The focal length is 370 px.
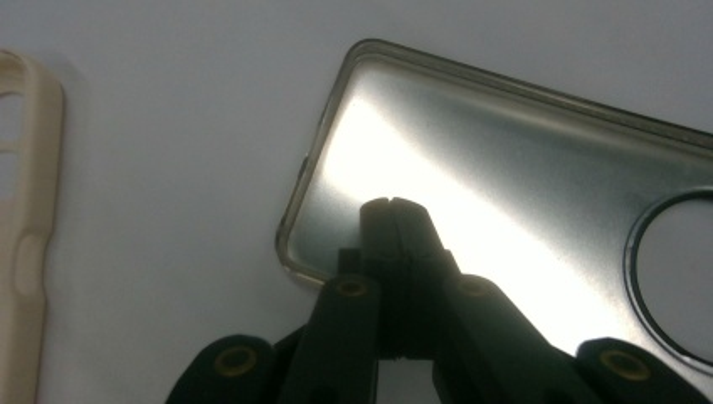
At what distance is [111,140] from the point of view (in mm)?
125

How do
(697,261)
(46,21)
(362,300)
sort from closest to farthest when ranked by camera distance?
(362,300) → (697,261) → (46,21)

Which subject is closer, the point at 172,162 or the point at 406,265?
the point at 406,265

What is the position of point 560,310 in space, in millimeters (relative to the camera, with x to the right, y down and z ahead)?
(63, 33, 112)

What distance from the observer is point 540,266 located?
11.5 cm

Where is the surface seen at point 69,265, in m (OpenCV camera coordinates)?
(-0.092, 0.020, 0.116)

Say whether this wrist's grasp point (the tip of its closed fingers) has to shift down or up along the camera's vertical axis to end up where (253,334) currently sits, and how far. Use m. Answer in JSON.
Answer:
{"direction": "down", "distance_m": 0.034}

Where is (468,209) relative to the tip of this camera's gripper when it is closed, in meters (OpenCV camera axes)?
(0.028, -0.004, 0.006)

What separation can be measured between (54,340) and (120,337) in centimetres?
2.0

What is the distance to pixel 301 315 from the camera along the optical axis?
0.113 m

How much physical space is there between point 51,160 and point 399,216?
4.68 inches

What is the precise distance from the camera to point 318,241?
0.117m

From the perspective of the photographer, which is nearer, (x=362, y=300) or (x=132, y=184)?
(x=362, y=300)

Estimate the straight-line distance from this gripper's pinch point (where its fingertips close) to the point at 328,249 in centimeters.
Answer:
2.0

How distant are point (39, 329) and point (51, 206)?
0.126 ft

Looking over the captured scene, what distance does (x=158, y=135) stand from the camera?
0.125 metres

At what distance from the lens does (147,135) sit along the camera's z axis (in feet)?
0.410

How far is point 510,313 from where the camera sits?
0.200ft

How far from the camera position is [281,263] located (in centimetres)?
11.6

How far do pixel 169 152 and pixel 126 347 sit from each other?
6.3 centimetres

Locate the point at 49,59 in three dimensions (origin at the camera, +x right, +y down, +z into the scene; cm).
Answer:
(-11.0, -5.1, 13.1)

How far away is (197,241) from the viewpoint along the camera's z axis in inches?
4.63

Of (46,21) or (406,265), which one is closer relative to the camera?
(406,265)

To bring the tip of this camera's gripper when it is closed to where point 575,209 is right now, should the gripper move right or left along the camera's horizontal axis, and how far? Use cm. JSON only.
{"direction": "right", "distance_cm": 6.3}

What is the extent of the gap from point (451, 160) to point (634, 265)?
0.066m

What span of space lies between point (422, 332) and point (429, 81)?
0.291ft

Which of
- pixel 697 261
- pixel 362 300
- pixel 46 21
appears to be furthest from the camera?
pixel 46 21
